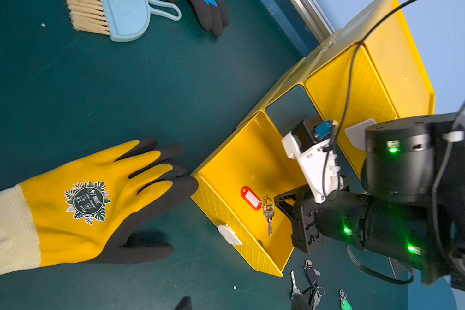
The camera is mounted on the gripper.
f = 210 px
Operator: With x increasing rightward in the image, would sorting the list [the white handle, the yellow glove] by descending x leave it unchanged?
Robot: yes
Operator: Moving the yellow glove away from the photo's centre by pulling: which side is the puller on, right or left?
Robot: left
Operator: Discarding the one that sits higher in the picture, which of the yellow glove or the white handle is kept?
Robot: the yellow glove
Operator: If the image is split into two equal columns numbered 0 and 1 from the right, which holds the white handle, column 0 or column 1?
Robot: column 1
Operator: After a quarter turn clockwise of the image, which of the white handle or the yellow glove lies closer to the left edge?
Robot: the yellow glove
